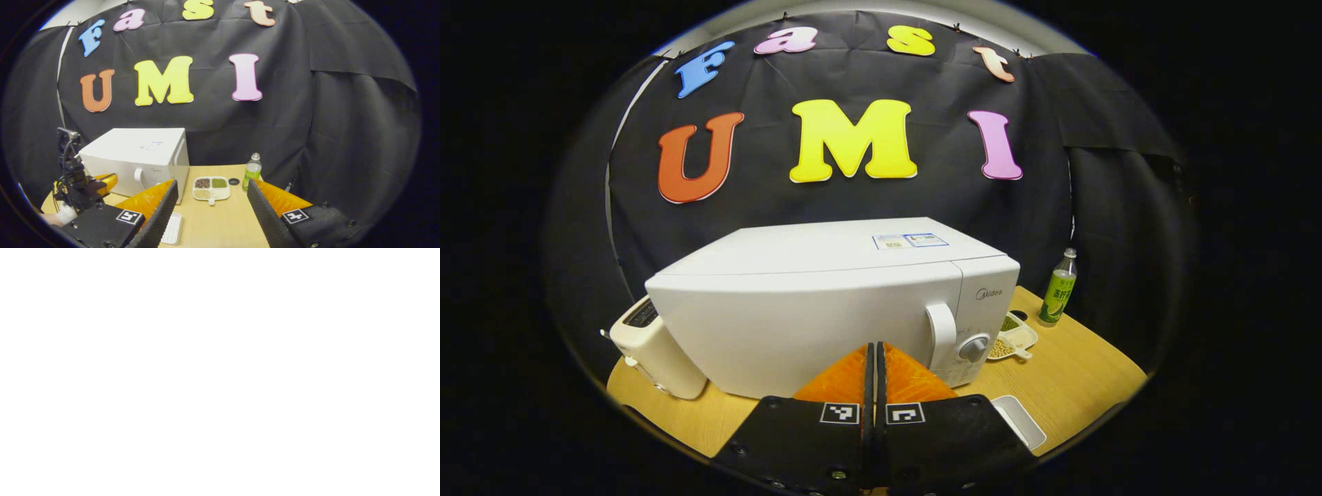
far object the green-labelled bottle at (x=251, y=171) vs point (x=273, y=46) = Point (x=273, y=46)
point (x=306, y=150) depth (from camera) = 84.7 cm
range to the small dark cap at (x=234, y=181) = 61.9 cm
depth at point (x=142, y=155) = 39.7 cm
